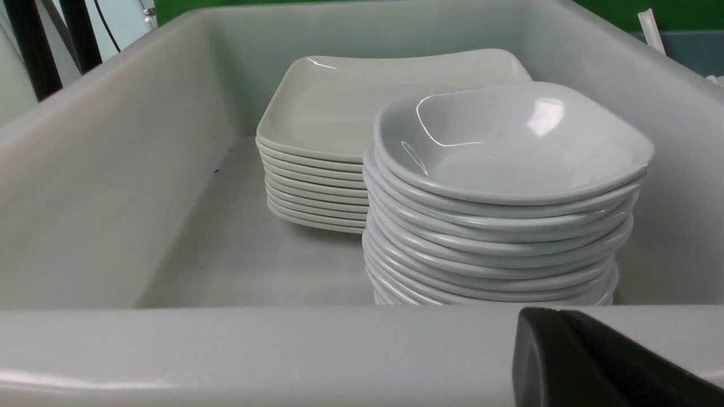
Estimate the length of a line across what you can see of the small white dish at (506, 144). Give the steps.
True size ≈ 12.0 cm
Edge pixels: (374, 143), (651, 143)
Apparent size = 651 − 374 = 277 px
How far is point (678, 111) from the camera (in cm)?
29.1
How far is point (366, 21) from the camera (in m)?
0.548
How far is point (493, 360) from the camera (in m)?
0.122
